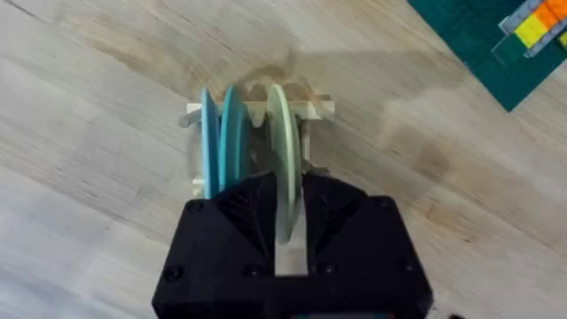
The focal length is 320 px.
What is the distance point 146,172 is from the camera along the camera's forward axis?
30.0 cm

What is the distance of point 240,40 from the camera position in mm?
277

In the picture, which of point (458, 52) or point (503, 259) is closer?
point (458, 52)

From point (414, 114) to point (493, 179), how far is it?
0.345 feet

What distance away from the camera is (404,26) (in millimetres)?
278

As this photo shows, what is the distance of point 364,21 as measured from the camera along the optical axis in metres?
0.277

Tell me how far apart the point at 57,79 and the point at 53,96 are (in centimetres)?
1.5

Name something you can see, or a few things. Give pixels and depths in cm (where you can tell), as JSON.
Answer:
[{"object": "small wooden dish rack", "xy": [315, 108], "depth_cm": 27.8}, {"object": "light-blue plate", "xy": [205, 133]}, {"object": "table", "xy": [105, 159], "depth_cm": 29.7}, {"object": "teal plate", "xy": [232, 133]}, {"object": "pale cream plate", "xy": [283, 133]}]

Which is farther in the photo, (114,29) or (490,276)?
(490,276)

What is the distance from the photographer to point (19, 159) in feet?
0.964

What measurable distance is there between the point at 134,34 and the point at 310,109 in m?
0.162

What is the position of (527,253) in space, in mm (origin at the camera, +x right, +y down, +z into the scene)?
(247, 102, 334)

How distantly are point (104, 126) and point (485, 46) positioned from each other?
34.3 cm

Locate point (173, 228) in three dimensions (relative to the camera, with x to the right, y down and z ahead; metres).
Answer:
(-0.111, 0.071, 0.314)

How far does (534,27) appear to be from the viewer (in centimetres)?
21.5

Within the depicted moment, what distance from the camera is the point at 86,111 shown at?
28.6 centimetres

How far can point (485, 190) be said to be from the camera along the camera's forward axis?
12.45 inches
